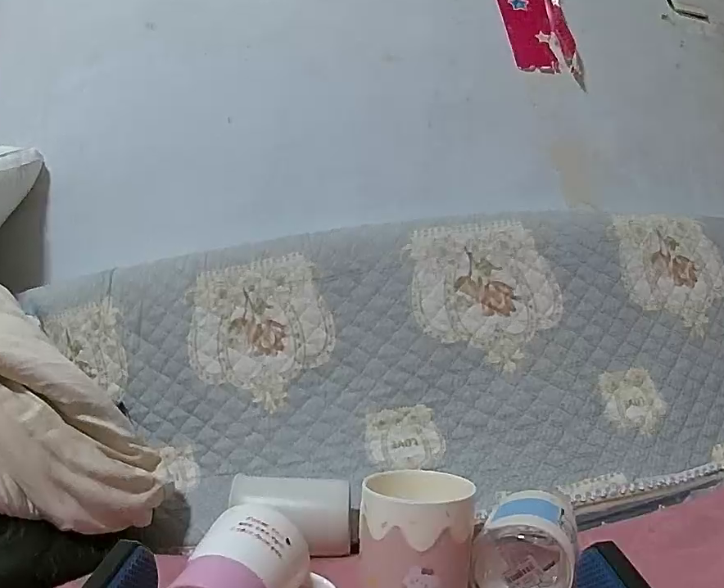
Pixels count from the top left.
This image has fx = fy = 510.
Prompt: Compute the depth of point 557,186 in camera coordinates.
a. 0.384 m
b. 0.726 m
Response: b

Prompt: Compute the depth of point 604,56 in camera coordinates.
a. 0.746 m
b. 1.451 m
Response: a

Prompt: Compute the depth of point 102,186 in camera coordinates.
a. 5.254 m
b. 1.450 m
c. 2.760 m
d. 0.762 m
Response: d

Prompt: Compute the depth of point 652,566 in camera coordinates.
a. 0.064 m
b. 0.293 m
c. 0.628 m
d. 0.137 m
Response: b

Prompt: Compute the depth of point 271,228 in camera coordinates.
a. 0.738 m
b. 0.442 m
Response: a

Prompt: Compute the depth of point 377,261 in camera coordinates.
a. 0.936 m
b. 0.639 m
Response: b

